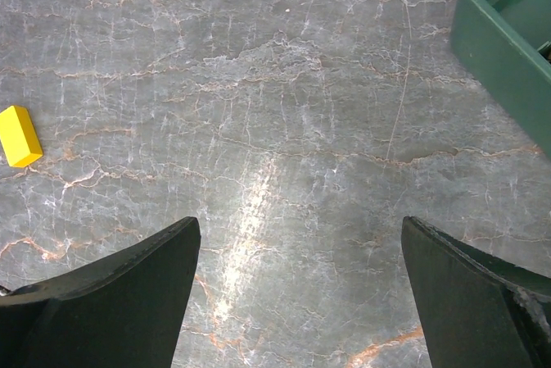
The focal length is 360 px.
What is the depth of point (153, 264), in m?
0.10
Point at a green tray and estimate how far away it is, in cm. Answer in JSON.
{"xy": [518, 75], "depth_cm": 17.5}
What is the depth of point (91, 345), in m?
0.07
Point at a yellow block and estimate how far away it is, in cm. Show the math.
Location: (20, 141)
Edges: (7, 109), (28, 165)
Size in pixels = sqrt((28 - 7)**2 + (165 - 109)**2) = 60 px
Real size ~ 5.3 cm
Depth = focal length * real size / size in pixels = 360 * 5.3 / 60 = 31.8 cm
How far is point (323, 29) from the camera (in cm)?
26.3
